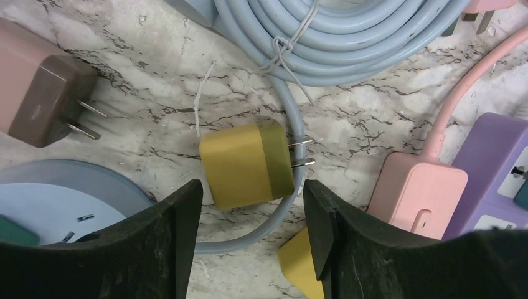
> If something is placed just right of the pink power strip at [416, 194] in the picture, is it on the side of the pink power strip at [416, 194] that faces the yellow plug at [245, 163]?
no
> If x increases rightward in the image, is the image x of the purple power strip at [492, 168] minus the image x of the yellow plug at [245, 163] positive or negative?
positive
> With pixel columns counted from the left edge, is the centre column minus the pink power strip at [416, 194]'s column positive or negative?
negative
